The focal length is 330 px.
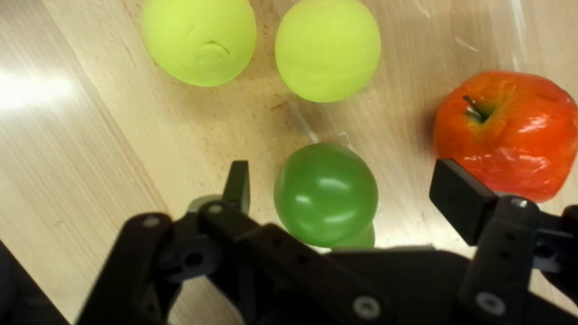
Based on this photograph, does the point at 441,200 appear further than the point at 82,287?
No

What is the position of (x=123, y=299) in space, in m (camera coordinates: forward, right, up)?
(0.075, -0.037, -0.030)

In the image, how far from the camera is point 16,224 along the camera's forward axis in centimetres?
25.0

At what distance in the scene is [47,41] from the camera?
8.72 inches

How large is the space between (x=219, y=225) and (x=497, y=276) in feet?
0.241

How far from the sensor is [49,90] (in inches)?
8.98

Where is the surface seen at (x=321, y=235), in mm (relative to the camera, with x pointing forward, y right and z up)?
(207, 20, -45)

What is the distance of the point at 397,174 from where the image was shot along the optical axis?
10.29 inches

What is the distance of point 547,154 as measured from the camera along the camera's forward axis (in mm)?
195

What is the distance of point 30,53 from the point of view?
0.732ft

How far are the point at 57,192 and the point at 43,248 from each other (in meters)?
0.049

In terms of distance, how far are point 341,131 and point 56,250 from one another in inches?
9.32

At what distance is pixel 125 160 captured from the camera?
240 millimetres

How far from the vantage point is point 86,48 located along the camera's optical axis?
0.222m

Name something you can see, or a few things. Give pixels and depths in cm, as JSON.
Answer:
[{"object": "red-orange fruit", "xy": [510, 131], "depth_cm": 20.0}, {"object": "green pear-shaped fruit", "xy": [326, 194], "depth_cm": 19.9}]

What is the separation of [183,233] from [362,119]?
0.590ft
